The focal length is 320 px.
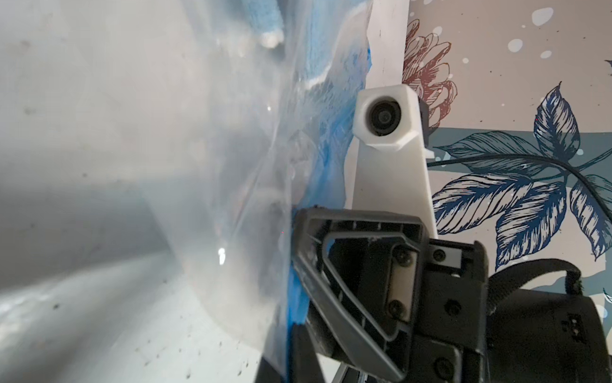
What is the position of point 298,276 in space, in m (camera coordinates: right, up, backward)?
(-0.003, -0.029, -0.121)

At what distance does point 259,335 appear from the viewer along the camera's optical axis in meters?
0.172

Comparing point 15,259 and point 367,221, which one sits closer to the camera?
point 15,259

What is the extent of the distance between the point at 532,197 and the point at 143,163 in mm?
700

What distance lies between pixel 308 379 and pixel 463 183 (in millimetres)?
669

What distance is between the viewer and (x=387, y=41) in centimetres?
44.1

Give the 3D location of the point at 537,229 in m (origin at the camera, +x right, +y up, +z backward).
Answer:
(0.419, -0.061, -0.617)

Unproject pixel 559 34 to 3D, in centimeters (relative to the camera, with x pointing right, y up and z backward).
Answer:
(45.9, 26.9, -58.4)

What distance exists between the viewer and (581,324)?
0.620 ft

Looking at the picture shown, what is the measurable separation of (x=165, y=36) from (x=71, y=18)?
0.025 meters

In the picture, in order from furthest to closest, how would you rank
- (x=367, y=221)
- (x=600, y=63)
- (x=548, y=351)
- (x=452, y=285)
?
(x=600, y=63), (x=548, y=351), (x=452, y=285), (x=367, y=221)

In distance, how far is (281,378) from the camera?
3.03 inches

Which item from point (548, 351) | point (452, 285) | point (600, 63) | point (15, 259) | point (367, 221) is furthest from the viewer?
point (600, 63)

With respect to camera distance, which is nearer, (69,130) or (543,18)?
(69,130)

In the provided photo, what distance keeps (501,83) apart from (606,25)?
171mm

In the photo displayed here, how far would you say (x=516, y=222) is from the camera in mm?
630

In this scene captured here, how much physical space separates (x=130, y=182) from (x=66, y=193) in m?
0.017

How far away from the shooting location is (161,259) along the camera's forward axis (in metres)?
0.100

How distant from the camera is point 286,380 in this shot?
7.8 centimetres

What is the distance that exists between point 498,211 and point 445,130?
0.176 m

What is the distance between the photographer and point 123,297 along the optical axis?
0.293 feet

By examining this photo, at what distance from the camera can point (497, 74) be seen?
0.627 m

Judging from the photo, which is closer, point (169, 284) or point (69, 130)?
point (69, 130)
